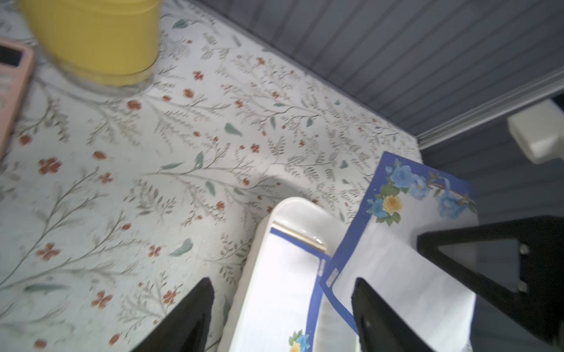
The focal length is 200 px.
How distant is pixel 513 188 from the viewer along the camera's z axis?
1.742 ft

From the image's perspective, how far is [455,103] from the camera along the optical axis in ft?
1.981

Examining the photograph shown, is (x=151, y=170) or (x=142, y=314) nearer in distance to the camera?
(x=142, y=314)

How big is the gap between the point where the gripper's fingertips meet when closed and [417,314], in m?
0.140

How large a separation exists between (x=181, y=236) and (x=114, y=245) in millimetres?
63

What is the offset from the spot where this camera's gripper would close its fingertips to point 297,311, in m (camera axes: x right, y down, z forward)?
(0.022, 0.126, 0.179)

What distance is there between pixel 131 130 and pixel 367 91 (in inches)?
22.74

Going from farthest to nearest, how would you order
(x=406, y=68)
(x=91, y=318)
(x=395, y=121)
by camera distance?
(x=395, y=121) > (x=406, y=68) > (x=91, y=318)

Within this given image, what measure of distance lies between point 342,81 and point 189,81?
412mm

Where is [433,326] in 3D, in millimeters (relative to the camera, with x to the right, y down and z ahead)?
(119, 111, 154)

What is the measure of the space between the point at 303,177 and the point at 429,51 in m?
0.424

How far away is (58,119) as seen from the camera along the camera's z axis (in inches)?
8.26

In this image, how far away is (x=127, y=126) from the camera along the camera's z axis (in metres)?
0.242

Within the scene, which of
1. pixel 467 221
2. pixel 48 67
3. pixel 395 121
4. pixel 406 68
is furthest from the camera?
pixel 395 121

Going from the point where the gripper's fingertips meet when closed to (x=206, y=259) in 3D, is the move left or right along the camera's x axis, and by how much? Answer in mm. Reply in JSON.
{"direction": "left", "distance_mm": 92}

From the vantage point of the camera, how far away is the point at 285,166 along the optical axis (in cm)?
35.5

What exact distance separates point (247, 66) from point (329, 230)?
320mm

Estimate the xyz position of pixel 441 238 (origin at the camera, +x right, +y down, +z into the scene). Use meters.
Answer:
(0.126, 0.046, 0.156)

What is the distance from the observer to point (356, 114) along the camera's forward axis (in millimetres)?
538

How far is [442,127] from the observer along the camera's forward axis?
0.688 m

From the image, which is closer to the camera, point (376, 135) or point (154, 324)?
point (154, 324)

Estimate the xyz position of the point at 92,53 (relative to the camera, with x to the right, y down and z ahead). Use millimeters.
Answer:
(-176, -107, 184)

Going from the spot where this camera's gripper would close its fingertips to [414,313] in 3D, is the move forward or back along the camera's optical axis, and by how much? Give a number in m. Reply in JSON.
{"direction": "forward", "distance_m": 0.067}

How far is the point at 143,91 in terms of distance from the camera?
265mm

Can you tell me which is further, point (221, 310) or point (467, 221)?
point (221, 310)

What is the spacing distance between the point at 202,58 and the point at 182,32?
0.050 m

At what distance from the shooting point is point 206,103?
1.017 feet
